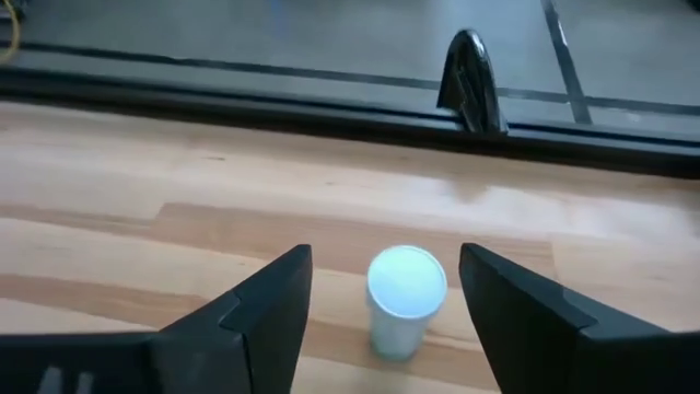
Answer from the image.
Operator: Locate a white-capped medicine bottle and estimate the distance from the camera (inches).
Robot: column 405, row 301, 4 inches
